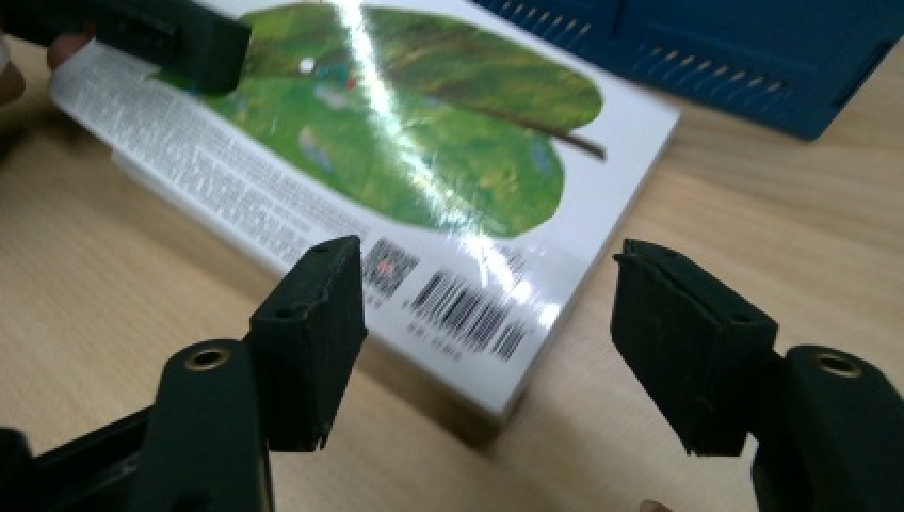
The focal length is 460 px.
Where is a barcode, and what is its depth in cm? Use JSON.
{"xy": [391, 261], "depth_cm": 13.3}
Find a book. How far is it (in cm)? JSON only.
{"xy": [412, 131], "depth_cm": 15.5}
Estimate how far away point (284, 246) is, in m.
0.137
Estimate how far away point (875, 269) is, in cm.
14.7
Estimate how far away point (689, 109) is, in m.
0.190
